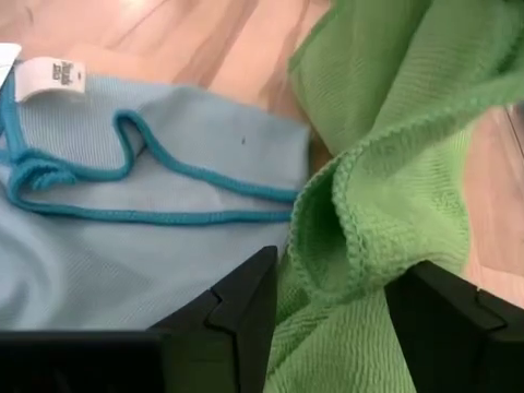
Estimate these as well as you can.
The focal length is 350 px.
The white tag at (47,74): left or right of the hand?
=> Confirmed: left.
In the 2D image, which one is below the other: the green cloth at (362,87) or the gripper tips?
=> The gripper tips appear below the green cloth at (362,87) in the 2D image.
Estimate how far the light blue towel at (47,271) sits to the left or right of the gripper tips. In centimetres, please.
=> It's 9.9cm to the left.
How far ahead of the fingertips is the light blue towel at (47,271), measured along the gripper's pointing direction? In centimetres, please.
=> 1.2cm ahead.
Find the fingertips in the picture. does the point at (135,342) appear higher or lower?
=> The point at (135,342) is lower in the picture.
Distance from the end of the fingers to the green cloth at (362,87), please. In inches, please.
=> 3.5in, roughly.
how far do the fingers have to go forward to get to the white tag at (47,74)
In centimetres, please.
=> Around 8.9cm forward.
